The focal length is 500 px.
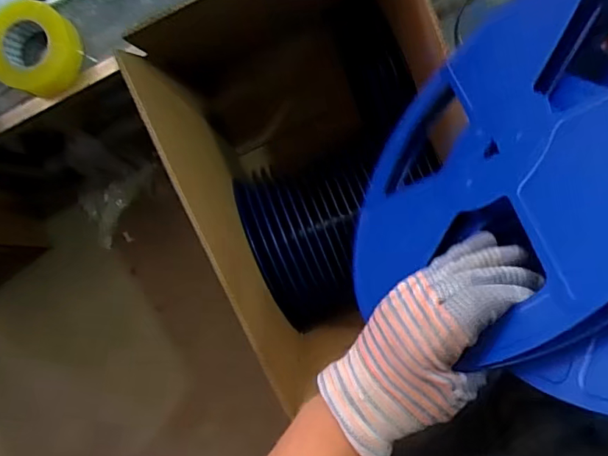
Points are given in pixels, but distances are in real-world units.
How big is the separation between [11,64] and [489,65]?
2.327 ft

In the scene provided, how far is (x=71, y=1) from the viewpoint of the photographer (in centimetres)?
80.7

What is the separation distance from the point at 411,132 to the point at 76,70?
1.924 ft

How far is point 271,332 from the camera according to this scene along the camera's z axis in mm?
788

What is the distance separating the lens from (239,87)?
1085mm

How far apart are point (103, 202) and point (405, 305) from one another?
1097 millimetres

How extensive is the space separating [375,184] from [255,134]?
0.690 m

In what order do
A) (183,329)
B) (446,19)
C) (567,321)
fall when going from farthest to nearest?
(183,329) > (446,19) > (567,321)

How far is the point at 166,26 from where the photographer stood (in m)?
0.919

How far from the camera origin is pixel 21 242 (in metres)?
1.160

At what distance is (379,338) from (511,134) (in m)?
0.175

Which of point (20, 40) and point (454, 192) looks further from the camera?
point (20, 40)

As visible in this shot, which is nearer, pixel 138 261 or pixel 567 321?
pixel 567 321

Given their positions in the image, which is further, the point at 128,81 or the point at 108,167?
the point at 108,167

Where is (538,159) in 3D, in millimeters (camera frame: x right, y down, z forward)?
(151, -44, 325)

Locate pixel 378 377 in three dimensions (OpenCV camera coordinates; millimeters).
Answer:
(44, 88, 296)

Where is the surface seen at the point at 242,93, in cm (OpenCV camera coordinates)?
(-13.5, -29.5, 109.5)

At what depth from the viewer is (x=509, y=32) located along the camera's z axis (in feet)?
1.366

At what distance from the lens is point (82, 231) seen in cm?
123.7

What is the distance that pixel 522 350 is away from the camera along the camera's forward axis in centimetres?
26.7

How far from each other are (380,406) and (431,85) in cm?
32.5

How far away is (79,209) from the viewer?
1.233 metres

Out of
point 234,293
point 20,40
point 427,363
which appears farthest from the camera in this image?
point 20,40
